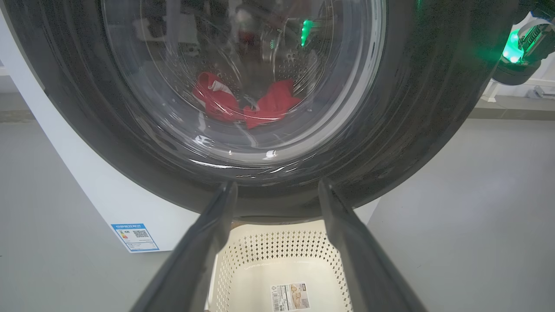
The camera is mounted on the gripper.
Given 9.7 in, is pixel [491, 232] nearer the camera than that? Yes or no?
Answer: No
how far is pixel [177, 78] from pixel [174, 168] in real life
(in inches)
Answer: 6
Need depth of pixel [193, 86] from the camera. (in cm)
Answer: 36
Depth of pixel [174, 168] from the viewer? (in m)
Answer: 0.32
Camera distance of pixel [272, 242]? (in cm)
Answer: 48
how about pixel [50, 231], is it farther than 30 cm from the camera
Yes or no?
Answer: Yes
